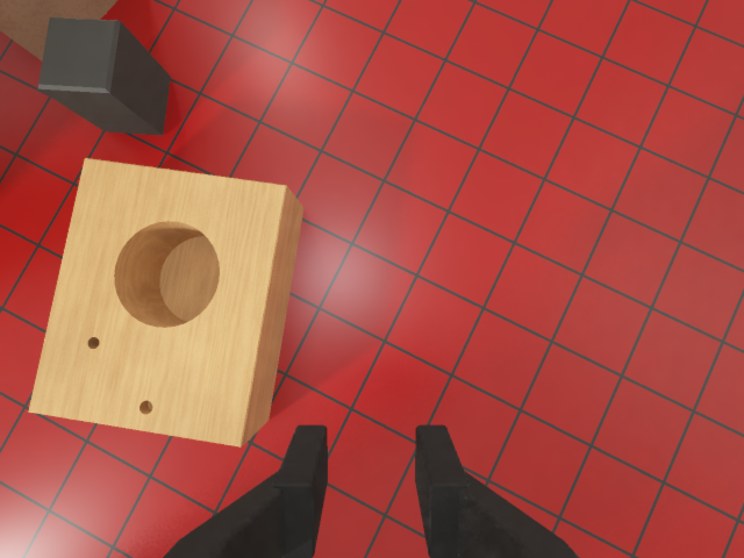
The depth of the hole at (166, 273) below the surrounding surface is 3.0 cm.
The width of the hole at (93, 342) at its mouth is 0.5 cm.
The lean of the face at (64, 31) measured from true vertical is 90 deg.
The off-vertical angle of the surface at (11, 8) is 0 deg.
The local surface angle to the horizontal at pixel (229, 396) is 0 deg.
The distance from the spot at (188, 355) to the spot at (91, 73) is 12.6 cm.
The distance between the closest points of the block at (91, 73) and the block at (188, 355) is 2.7 cm.
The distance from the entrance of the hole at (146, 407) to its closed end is 0.5 cm.
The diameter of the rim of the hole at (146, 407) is 0.5 cm.
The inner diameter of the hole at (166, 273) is 4.4 cm.
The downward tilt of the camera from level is 85 deg.
